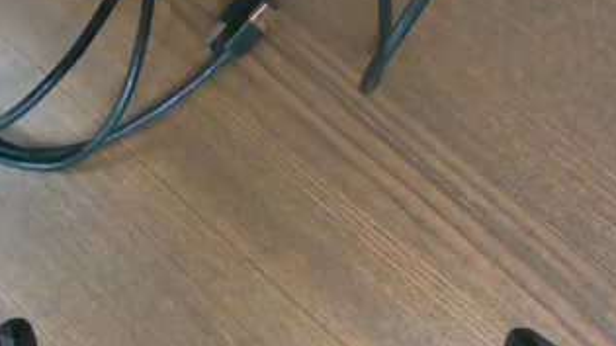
how far away is pixel column 57, row 61 from the camera in this shot
Answer:
341 mm
how far away is pixel column 2, row 110 from the camera in this shot
Answer:
343 mm
how far away is pixel column 83, row 8 from the camera in this shot
Answer:
342 mm
how far away is pixel column 358, row 98 from the camera in this shot
Answer:
316 mm
how far away is pixel column 263, row 6 from the camera in this shot
Answer:
324 mm
how far away is pixel column 337, row 77 from the camera in this shot
Answer:
318 mm
How far back from the lens is pixel column 255, row 171?
Answer:
320 mm
Calculate the distance from pixel column 57, row 61 to pixel column 358, row 98.
Answer:
167 mm
